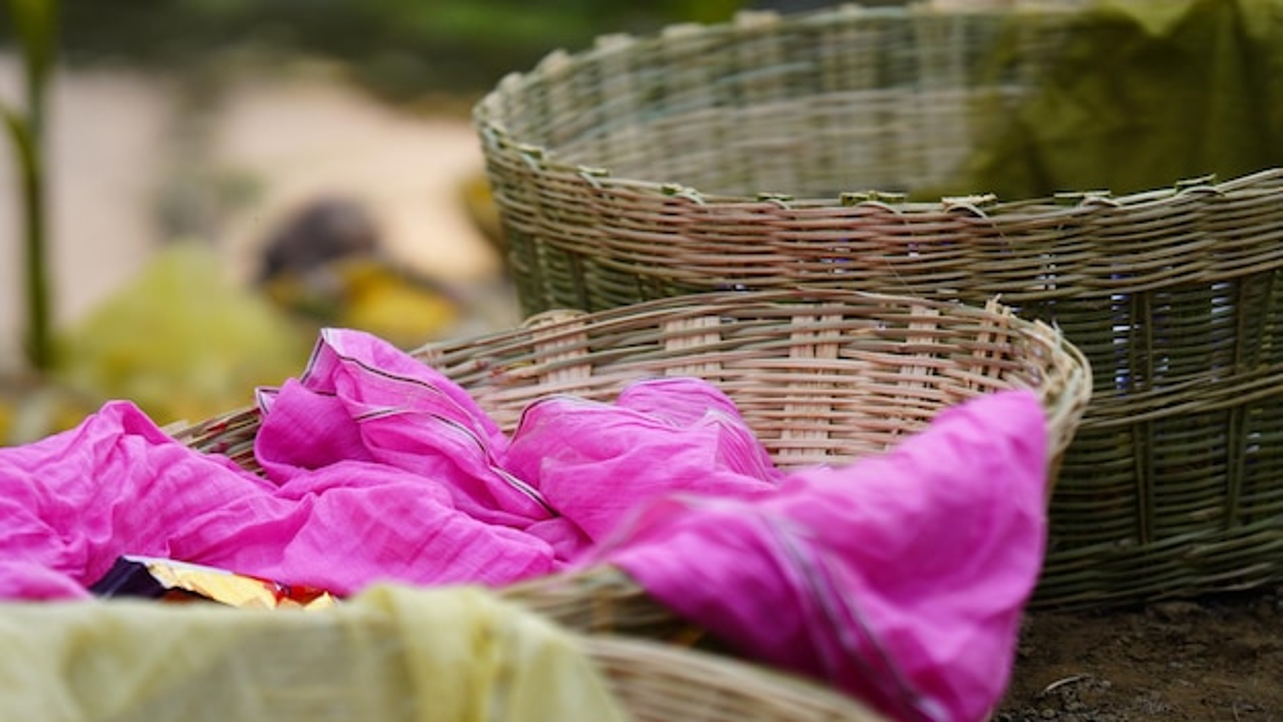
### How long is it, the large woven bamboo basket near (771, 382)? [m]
0.42

